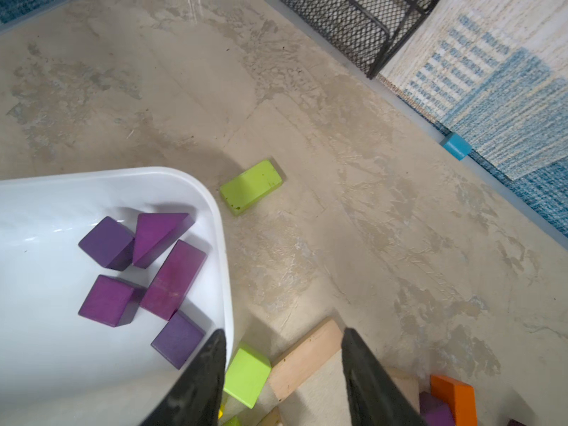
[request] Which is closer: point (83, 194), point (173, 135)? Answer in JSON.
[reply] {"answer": "point (83, 194)"}
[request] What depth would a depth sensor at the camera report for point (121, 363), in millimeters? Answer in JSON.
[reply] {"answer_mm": 201}
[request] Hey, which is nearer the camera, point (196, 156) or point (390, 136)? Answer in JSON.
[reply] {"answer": "point (196, 156)"}
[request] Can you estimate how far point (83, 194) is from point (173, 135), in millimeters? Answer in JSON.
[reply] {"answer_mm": 108}
